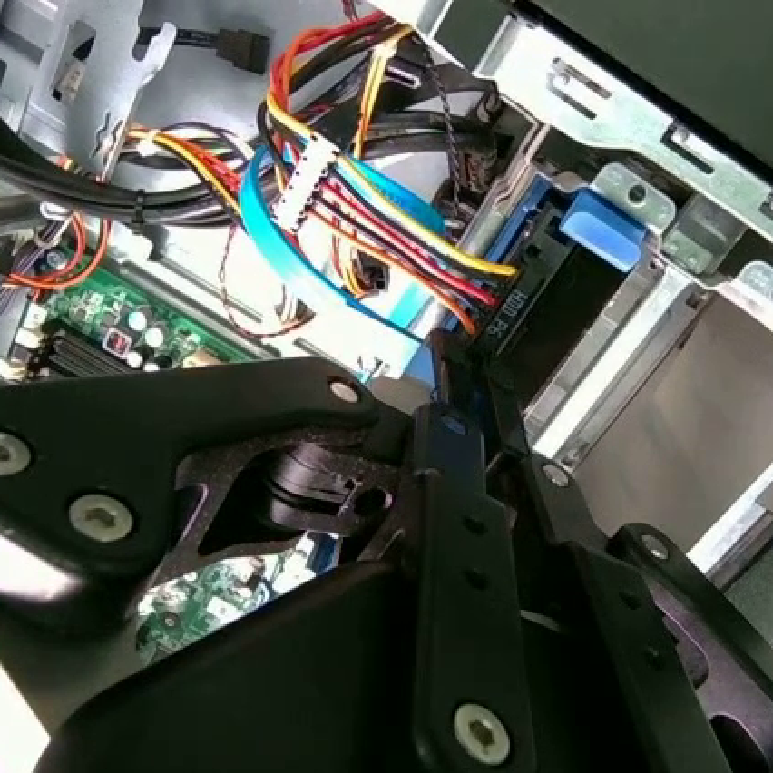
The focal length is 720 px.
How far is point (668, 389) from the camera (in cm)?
28.2
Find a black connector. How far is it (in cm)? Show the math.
Location: (240, 46)
Edge pixels: (217, 43), (266, 55)
Size in pixels = √((266 - 217)² + (55 - 43)²) = 50 px
Real size ≈ 1.9 cm
Distance = focal length · real size / size in pixels = 720 · 1.9 / 50 = 27.4 cm
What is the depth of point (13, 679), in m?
0.064
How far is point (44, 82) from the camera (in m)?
0.238
